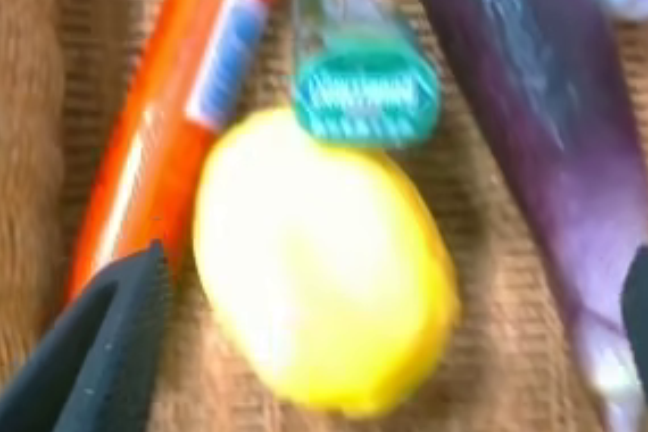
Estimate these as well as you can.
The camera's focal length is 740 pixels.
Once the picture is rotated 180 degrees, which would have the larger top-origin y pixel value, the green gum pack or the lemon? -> the green gum pack
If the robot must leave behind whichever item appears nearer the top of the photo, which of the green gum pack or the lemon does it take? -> the lemon
